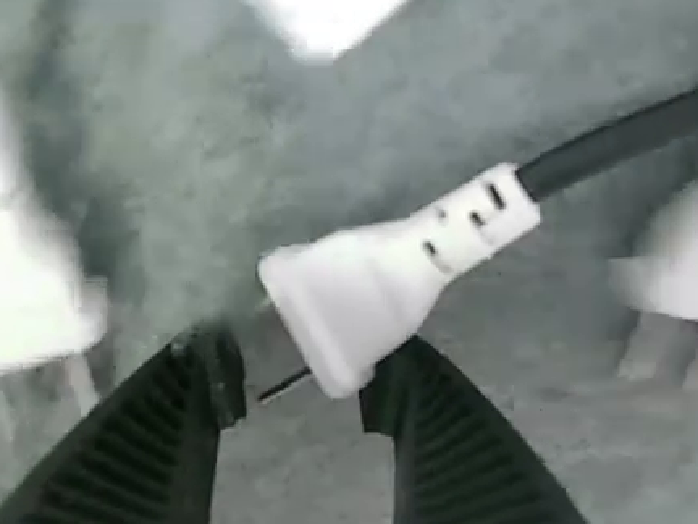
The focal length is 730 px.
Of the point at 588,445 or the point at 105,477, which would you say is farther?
the point at 588,445

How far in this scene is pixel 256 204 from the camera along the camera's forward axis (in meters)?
0.12

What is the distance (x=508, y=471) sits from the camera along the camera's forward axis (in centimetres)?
9.5

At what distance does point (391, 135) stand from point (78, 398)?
0.07 meters

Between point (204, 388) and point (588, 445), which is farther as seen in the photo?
point (588, 445)

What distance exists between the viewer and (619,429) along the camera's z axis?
14.3 cm

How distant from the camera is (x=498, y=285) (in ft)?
0.42

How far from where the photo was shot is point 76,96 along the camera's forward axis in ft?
0.36

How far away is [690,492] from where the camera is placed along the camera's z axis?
15.0 centimetres

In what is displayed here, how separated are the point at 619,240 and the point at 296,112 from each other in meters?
0.06

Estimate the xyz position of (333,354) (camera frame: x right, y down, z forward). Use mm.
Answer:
(-2, 14, 109)

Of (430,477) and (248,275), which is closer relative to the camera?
(430,477)

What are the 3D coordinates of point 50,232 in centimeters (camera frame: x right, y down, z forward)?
(-4.5, -0.5, 11.1)

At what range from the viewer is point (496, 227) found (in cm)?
10.8

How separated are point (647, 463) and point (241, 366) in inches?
3.27

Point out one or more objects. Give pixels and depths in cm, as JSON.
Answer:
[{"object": "white two-prong plug", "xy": [357, 296], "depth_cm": 10.8}]

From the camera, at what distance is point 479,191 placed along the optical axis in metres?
0.11

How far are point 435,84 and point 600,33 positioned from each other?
0.03 m
